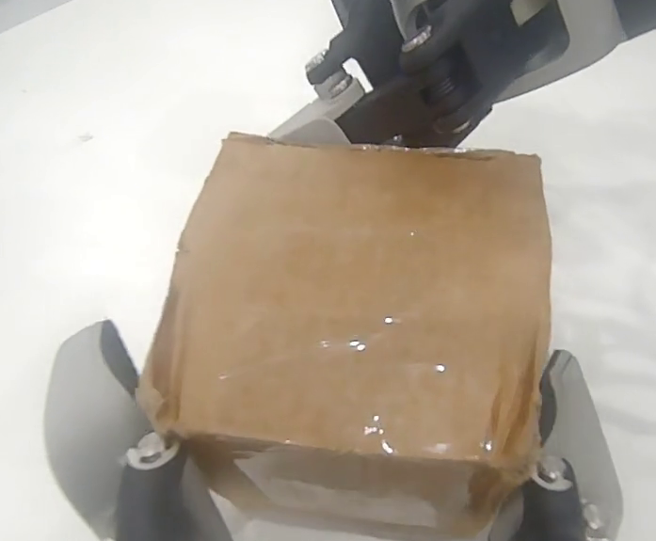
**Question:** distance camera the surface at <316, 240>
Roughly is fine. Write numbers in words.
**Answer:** Nine centimetres

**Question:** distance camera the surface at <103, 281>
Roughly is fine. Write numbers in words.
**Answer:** Twenty-one centimetres

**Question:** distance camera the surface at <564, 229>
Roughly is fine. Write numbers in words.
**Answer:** Twenty centimetres

